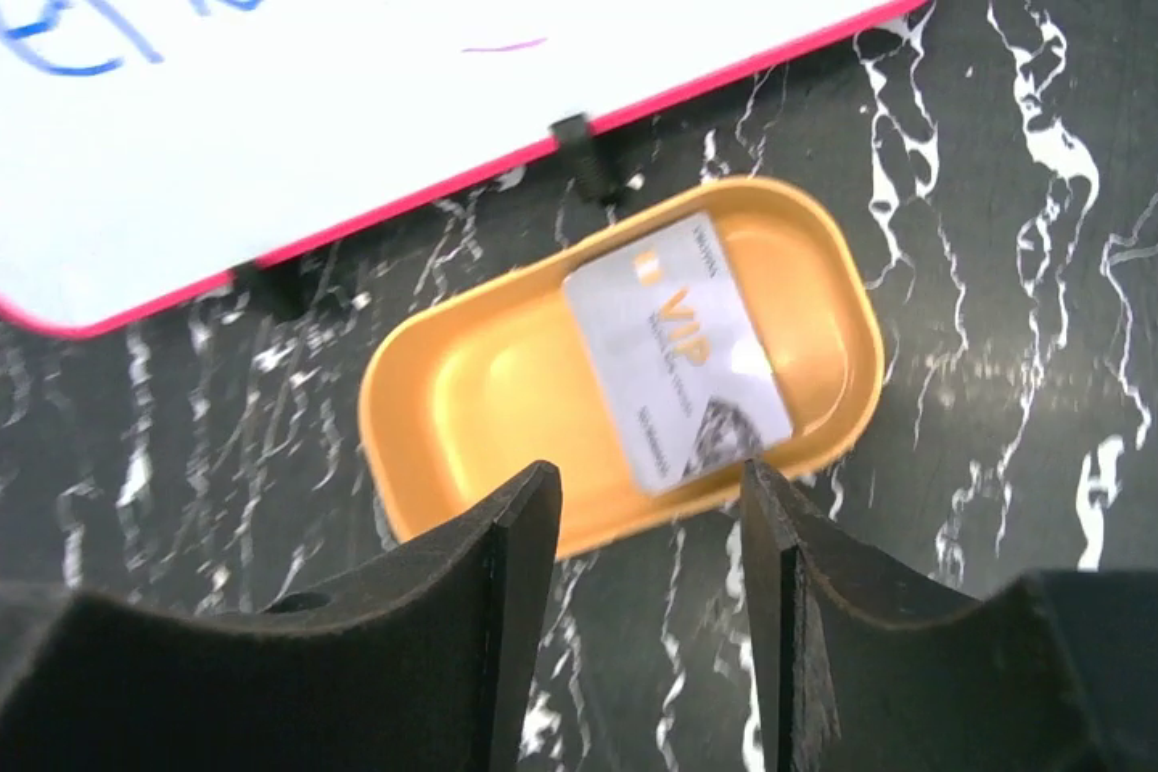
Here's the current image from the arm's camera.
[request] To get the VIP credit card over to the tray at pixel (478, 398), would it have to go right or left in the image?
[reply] left
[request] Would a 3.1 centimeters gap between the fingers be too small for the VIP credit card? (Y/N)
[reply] Y
